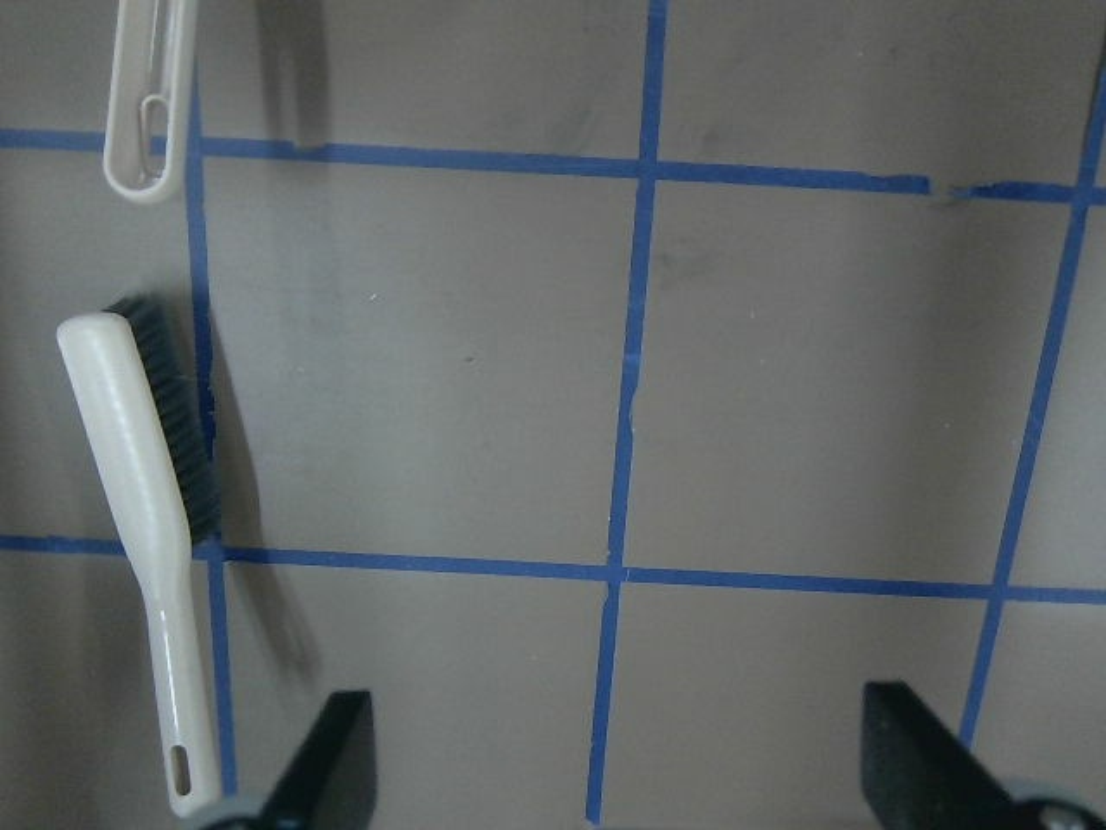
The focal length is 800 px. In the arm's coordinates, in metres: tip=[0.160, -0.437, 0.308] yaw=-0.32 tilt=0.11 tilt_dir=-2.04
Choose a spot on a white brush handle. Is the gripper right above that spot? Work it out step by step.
White brush handle: pixel (109, 381)
Spot straight below the gripper: (586, 408)
Error right in the picture ≈ -0.241 m
Error up in the picture ≈ 0.030 m
Picture right, in the arm's axes = (cos(yaw), sin(yaw)) = (cos(-0.32), sin(-0.32)) = (0.949, -0.315)
Picture up, in the arm's axes = (-sin(yaw), cos(yaw)) = (0.315, 0.949)
Move = error right × picture right + error up × picture up = -0.241 × (0.949, -0.315) + 0.030 × (0.315, 0.949) = (-0.219, 0.104) m
Target = tip + move = (0.160, -0.437) + (-0.219, 0.104) = (-0.059, -0.333) m
Distance to move = √((-0.219)² + 0.104²) = 0.242 m
Lined up (within 0.02 m)? 0.242 ≥ 0.02, so no
